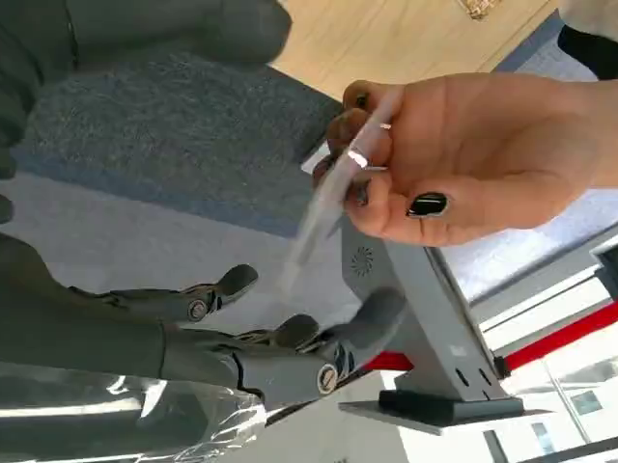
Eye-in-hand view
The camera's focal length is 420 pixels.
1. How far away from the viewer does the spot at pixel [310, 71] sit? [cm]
Approximately 44.1 cm.
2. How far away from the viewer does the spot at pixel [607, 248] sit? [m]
Approximately 3.011 m.
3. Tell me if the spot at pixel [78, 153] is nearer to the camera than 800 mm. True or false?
False.
